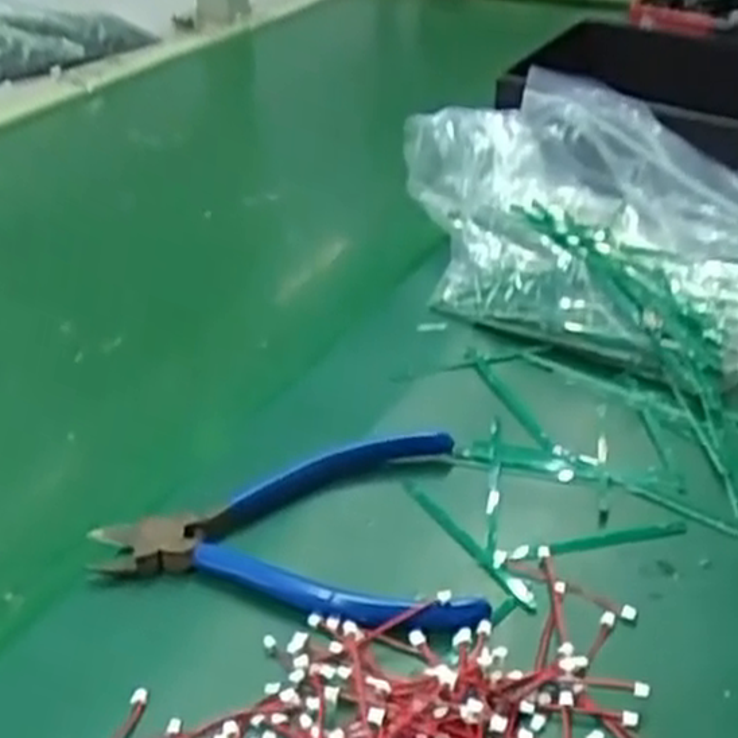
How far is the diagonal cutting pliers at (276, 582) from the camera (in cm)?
39.6
